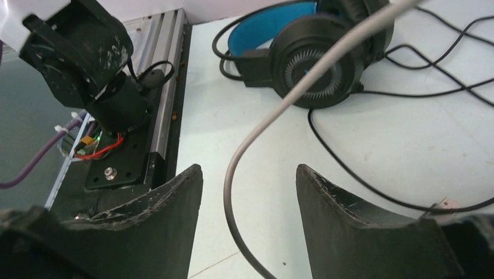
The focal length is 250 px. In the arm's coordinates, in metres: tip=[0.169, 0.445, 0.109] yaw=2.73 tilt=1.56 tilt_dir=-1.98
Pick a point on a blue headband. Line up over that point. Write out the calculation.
Blue headband: pixel (258, 29)
Going straight down, the gripper lands at: (268, 227)
Offset right in the picture ≈ 0.003 m
Offset up in the picture ≈ 0.287 m
Picture right, in the arm's axes = (cos(yaw), sin(yaw)) = (cos(2.73), sin(2.73)) = (-0.916, 0.400)
Picture up, in the arm's axes = (-sin(yaw), cos(yaw)) = (-0.400, -0.916)
Move = offset right * picture right + offset up * picture up = 0.003 * (-0.916, 0.400) + 0.287 * (-0.400, -0.916) = (-0.118, -0.262) m
New position = tip + move = (0.169, 0.445) + (-0.118, -0.262) = (0.051, 0.183) m
Distance to move = sqrt((-0.118)^2 + (-0.262)^2) = 0.287 m
Lined up before moving (within 0.02 m)? 0.287 >= 0.02, so no
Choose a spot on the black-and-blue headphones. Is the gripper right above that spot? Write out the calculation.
Black-and-blue headphones: pixel (306, 25)
Going straight down, the gripper lands at: (268, 227)
Offset right in the picture ≈ 0.056 m
Offset up in the picture ≈ 0.152 m
Picture right, in the arm's axes = (cos(yaw), sin(yaw)) = (cos(2.73), sin(2.73)) = (-0.916, 0.400)
Picture up, in the arm's axes = (-sin(yaw), cos(yaw)) = (-0.400, -0.916)
Move = offset right * picture right + offset up * picture up = 0.056 * (-0.916, 0.400) + 0.152 * (-0.400, -0.916) = (-0.112, -0.117) m
New position = tip + move = (0.169, 0.445) + (-0.112, -0.117) = (0.057, 0.328) m
Distance to move = sqrt((-0.112)^2 + (-0.117)^2) = 0.162 m
Lined up (within 0.02 m)? 0.162 >= 0.02, so no
